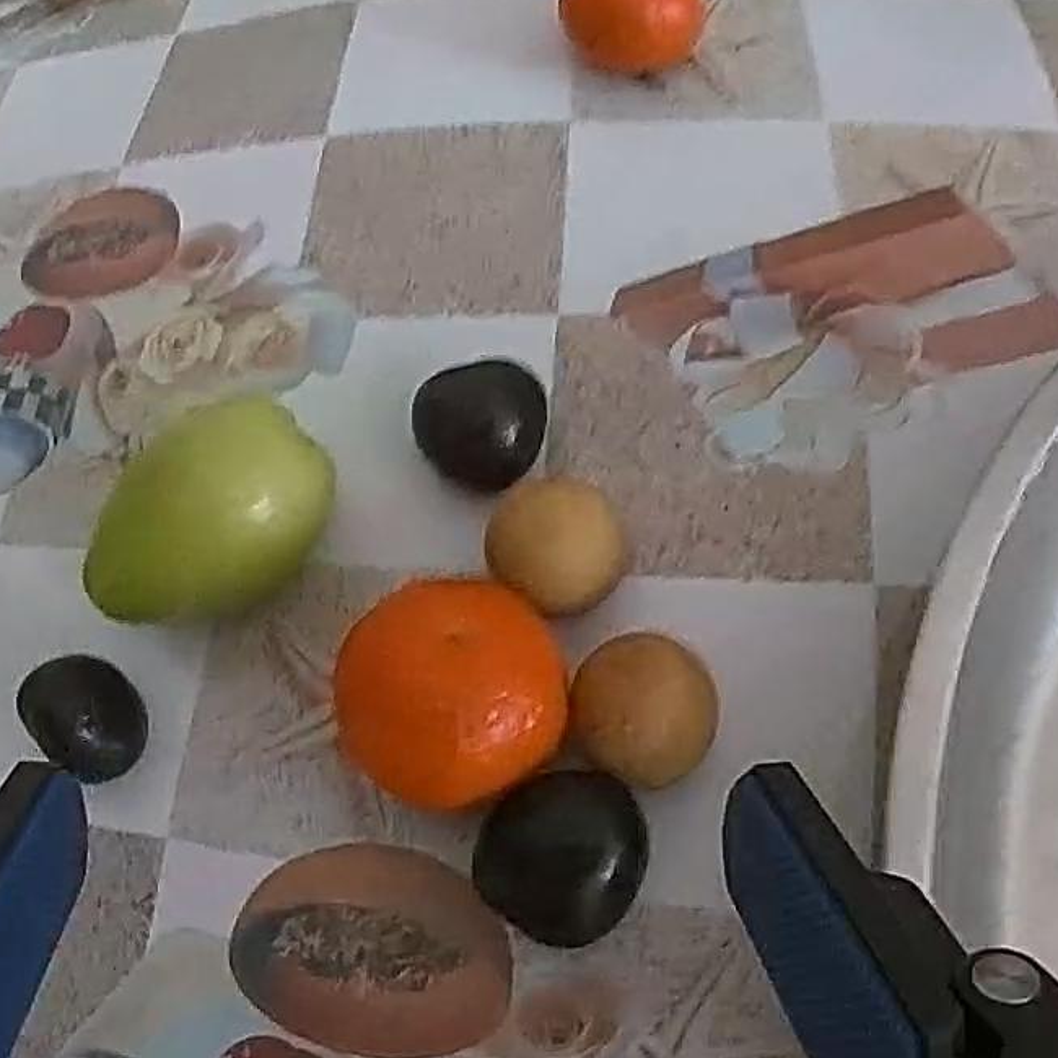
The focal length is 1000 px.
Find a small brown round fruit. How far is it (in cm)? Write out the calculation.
Location: (643, 710)
Endpoints: (574, 672), (713, 741)
Size in pixels = √((713 - 574)² + (741 - 672)²) = 155 px
True size ≈ 2.6 cm
Distance = focal length × true size / size in pixels = 1000 × 2.6 / 155 = 16.8 cm
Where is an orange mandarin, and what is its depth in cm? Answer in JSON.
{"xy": [448, 694], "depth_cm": 15.6}
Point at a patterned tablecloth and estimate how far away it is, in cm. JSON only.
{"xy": [437, 210], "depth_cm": 24.2}
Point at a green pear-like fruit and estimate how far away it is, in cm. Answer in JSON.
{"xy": [209, 511], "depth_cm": 18.2}
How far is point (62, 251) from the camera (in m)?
0.28
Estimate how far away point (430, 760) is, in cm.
15.7
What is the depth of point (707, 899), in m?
0.16
